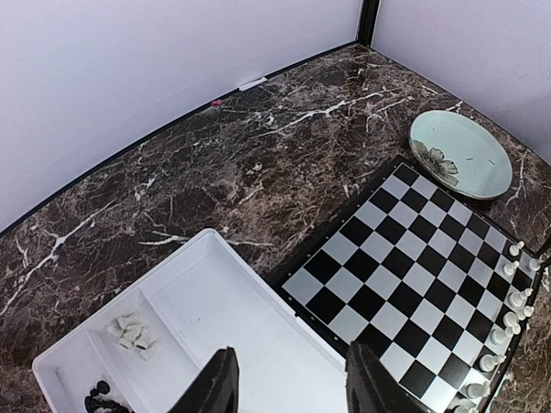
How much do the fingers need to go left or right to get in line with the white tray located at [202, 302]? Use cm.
Left: 9.4 centimeters
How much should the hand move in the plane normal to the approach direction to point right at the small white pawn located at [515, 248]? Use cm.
Right: 30.8 centimeters, then down: 11.8 centimeters
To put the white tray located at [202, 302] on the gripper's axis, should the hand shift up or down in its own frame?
Down
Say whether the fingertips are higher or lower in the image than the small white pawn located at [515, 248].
Lower
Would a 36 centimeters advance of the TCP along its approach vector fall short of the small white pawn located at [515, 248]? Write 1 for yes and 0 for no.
0
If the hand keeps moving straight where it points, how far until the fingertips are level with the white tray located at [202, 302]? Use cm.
18.5 centimeters
